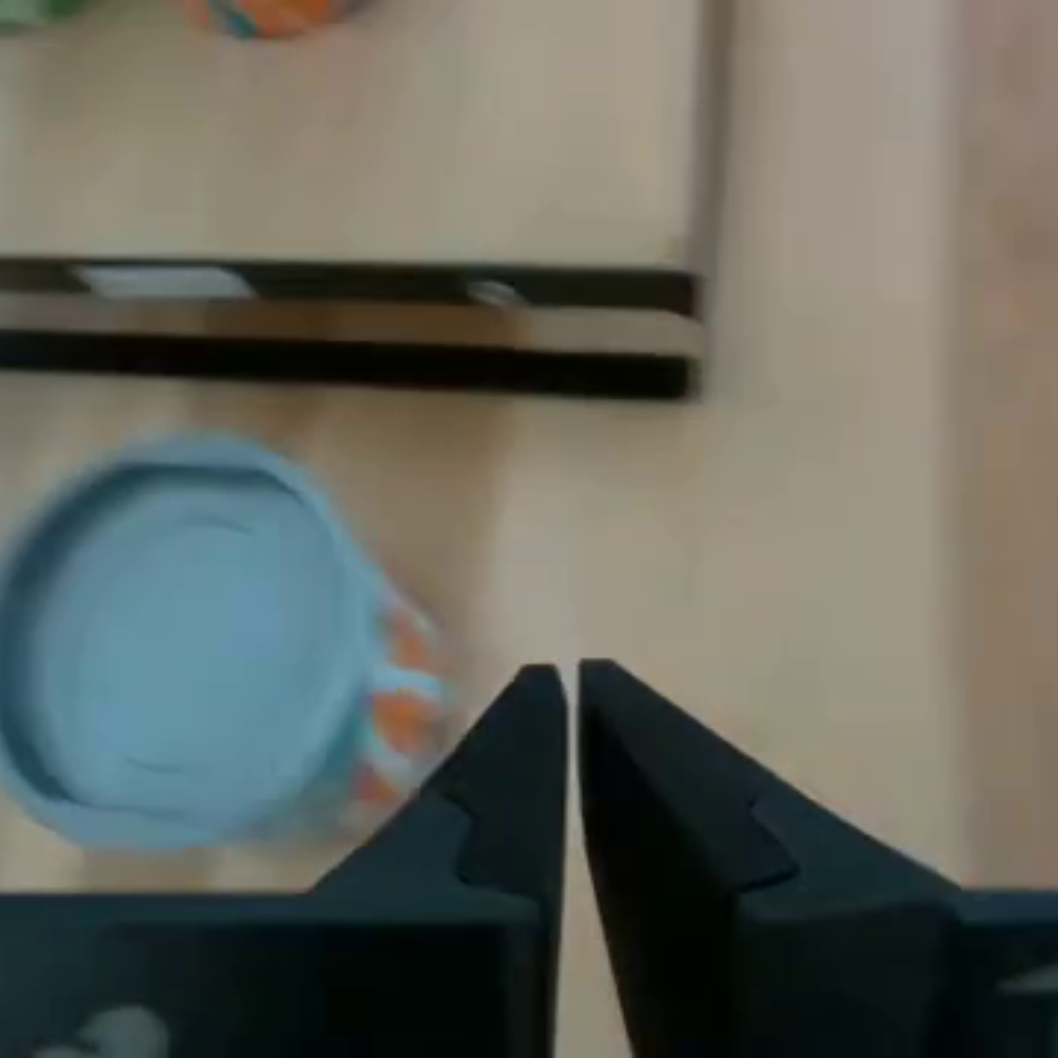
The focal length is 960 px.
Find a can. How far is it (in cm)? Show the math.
Position in the image: (210, 680)
Endpoints: (190, 435), (224, 842)
Apparent size = √((224 - 190)² + (842 - 435)²) = 408 px
Actual size ≈ 6.5 cm
Depth = focal length × actual size / apparent size = 960 × 6.5 / 408 = 15.3 cm
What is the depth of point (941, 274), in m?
0.207
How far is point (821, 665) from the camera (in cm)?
18.5
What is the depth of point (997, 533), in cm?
18.8
